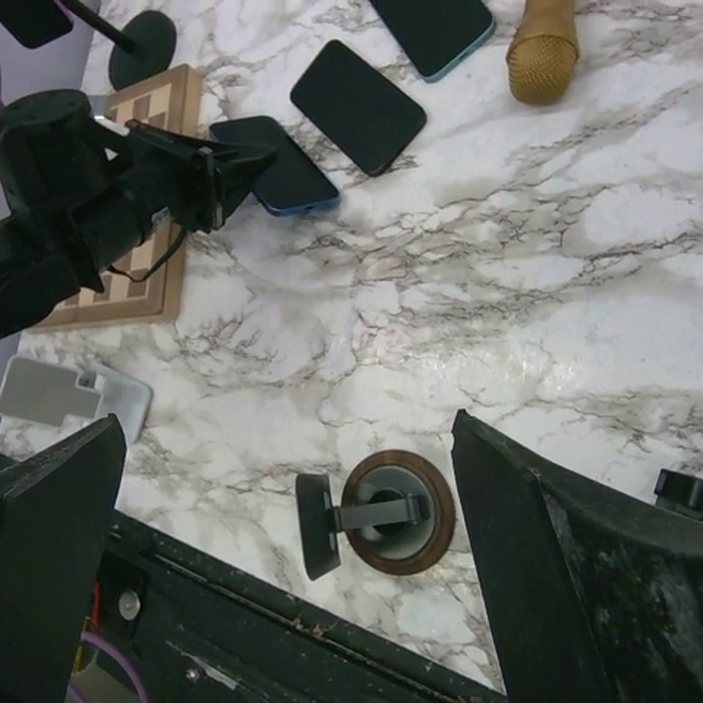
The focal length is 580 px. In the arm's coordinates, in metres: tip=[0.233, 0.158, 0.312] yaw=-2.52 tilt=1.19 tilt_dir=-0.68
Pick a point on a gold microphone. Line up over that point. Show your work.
Gold microphone: pixel (545, 47)
Going straight down, the gripper lands at: (546, 468)
Error right in the picture ≈ 0.040 m
Error up in the picture ≈ 0.281 m
Picture right, in the arm's axes = (cos(yaw), sin(yaw)) = (cos(-2.52), sin(-2.52)) = (-0.813, -0.582)
Picture up, in the arm's axes = (-sin(yaw), cos(yaw)) = (0.582, -0.813)
Move = error right × picture right + error up × picture up = 0.040 × (-0.813, -0.582) + 0.281 × (0.582, -0.813) = (0.131, -0.252) m
Goal = tip + move = (0.233, 0.158) + (0.131, -0.252) = (0.364, -0.094) m
Distance to move = √(0.131² + (-0.252)²) = 0.284 m
Lined up already (within 0.02 m)? 0.284 ≥ 0.02, so no
